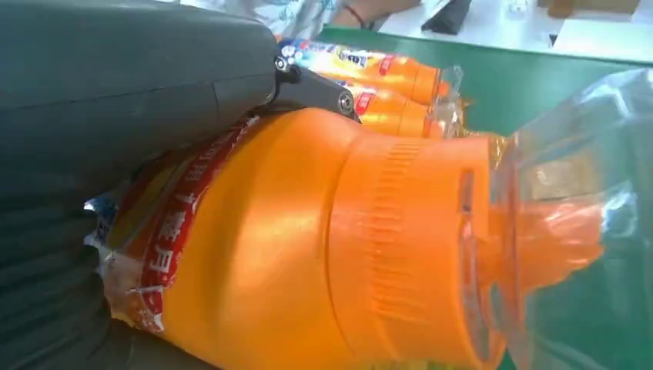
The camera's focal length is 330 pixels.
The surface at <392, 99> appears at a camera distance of 34.3 centimetres.
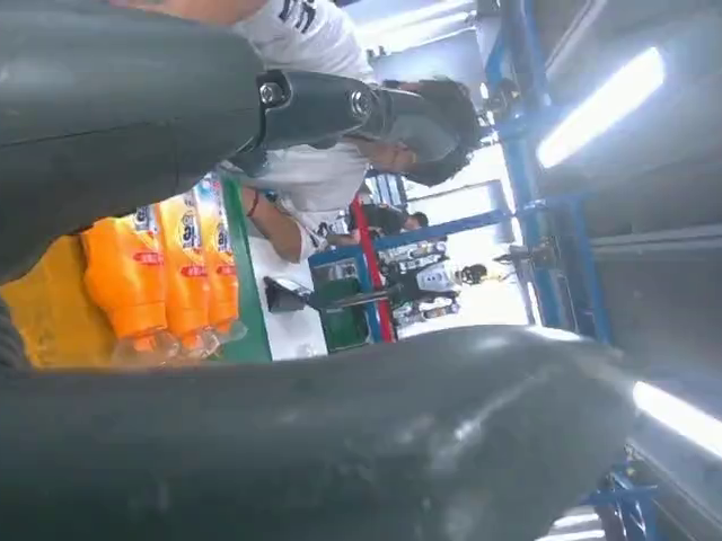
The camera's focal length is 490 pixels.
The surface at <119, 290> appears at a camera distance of 42.1 centimetres.
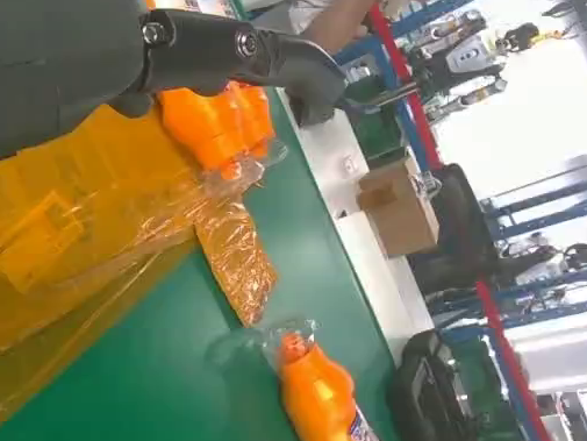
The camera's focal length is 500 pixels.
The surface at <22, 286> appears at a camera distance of 27.7 centimetres.
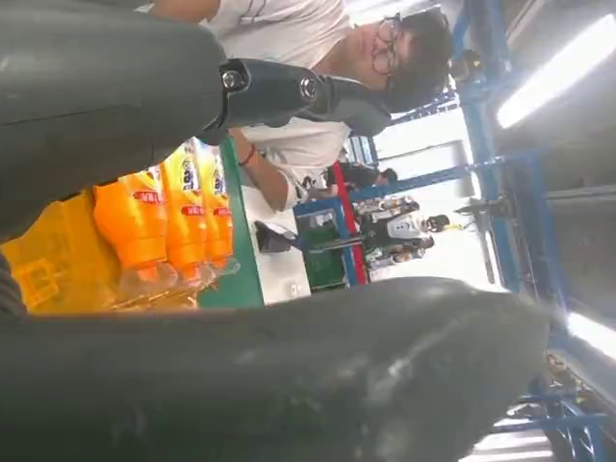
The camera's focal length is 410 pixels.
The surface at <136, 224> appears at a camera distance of 40.5 centimetres.
